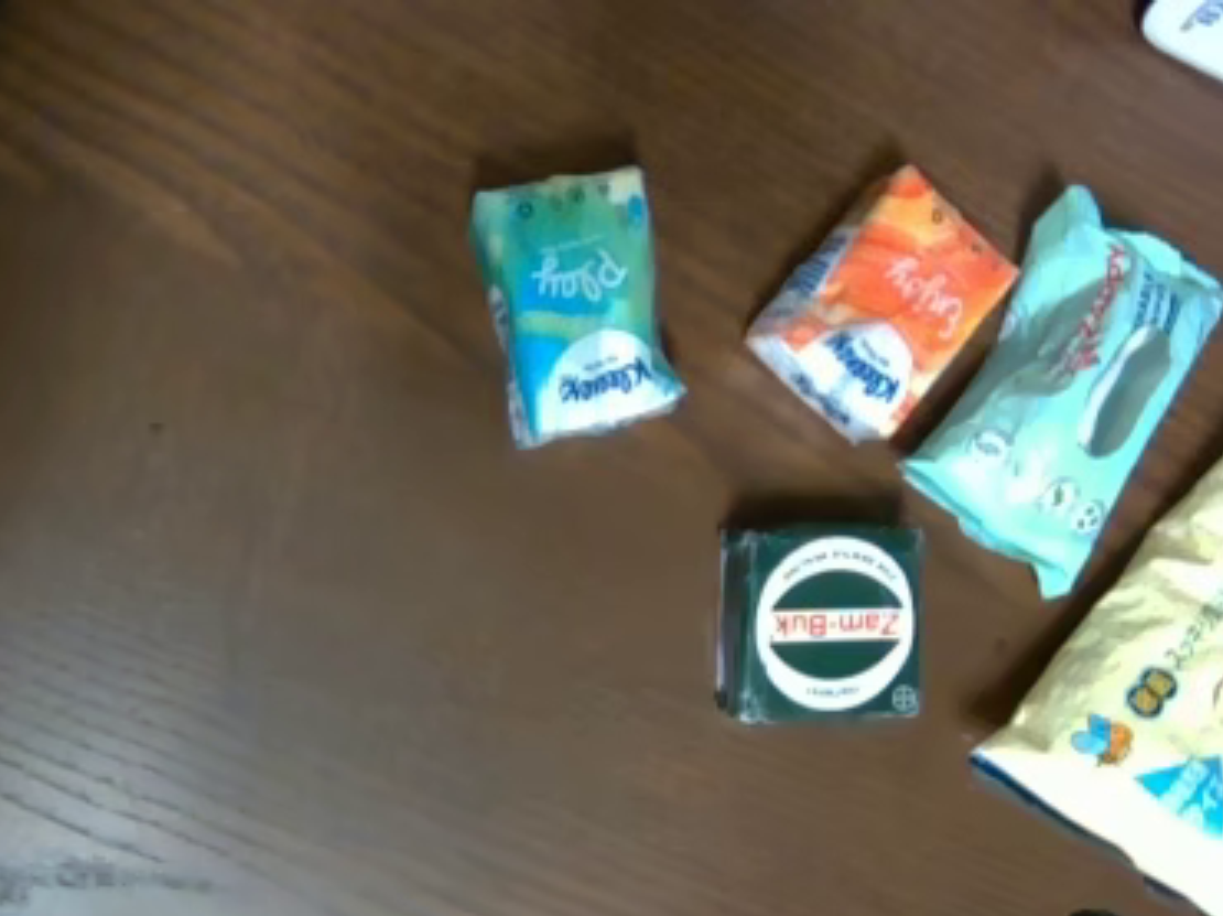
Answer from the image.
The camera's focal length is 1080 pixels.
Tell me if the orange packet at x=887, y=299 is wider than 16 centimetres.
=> No
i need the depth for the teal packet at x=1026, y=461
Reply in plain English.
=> Somewhere near 34.1 centimetres.
